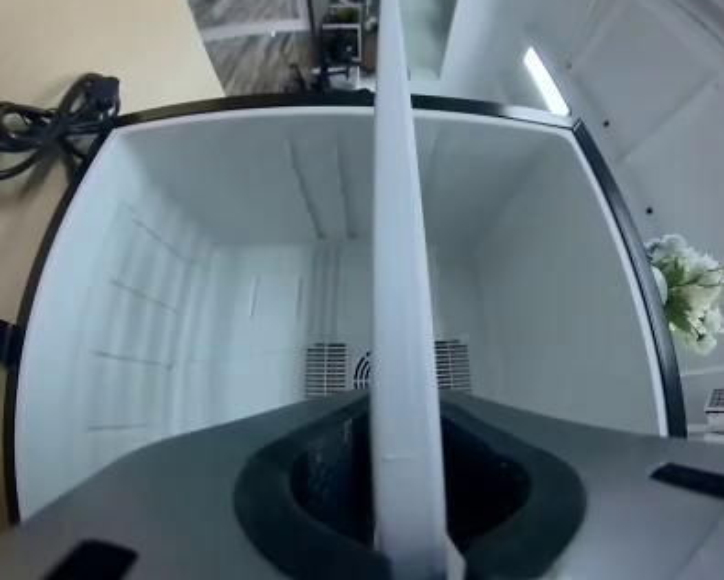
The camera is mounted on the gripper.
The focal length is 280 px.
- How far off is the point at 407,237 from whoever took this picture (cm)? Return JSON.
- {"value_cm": 8.7}
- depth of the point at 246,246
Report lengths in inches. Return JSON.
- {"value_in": 14.3}
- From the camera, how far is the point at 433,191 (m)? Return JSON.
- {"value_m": 0.259}
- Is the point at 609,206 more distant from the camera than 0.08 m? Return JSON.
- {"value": true}
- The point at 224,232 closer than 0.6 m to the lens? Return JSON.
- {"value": true}
